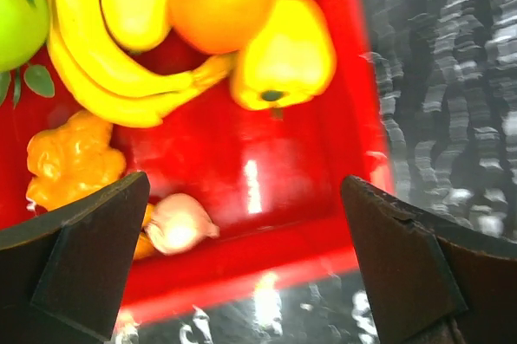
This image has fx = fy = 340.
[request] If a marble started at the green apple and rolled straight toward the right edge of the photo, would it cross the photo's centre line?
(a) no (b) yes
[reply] b
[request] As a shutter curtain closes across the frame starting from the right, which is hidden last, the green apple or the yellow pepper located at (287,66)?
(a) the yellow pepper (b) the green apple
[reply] b
